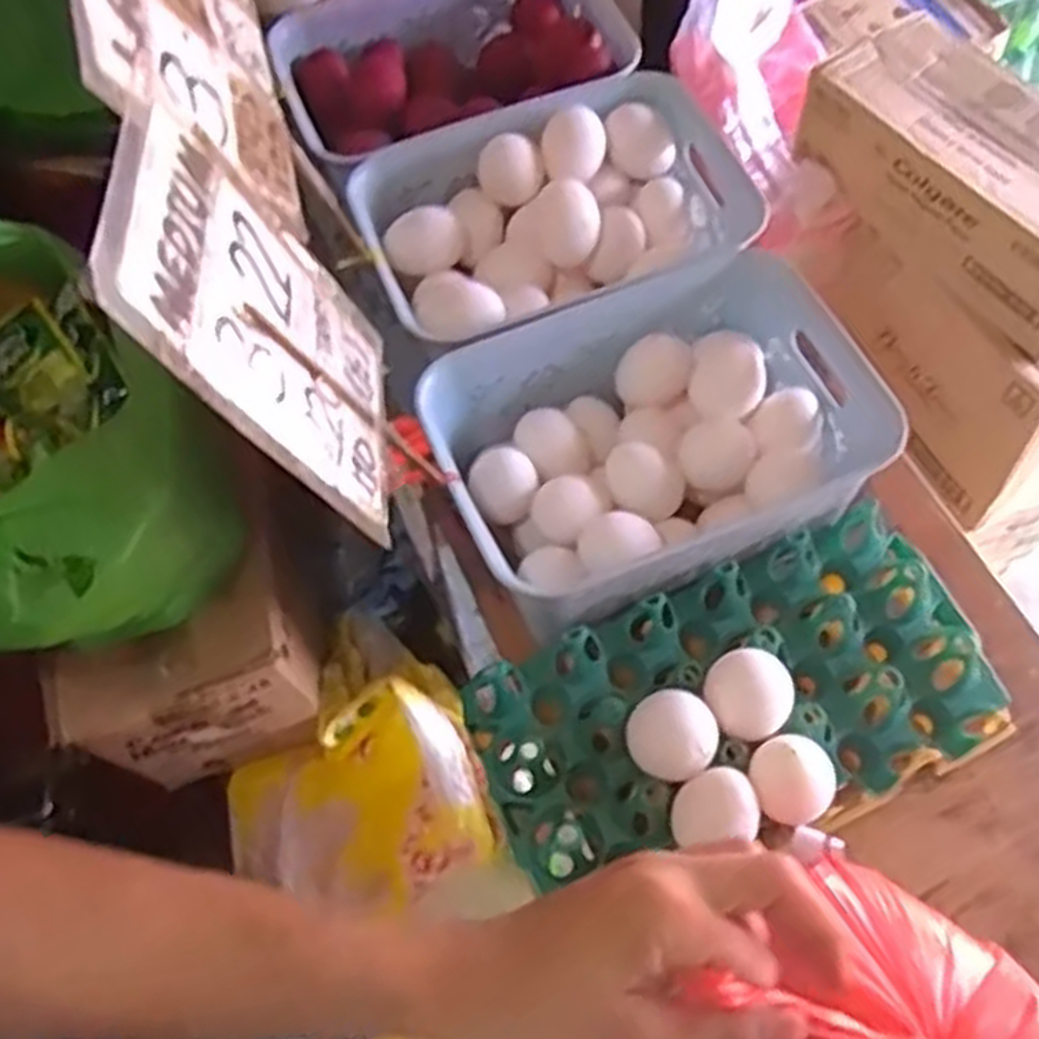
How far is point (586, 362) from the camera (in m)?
0.57
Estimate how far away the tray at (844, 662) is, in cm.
56.1
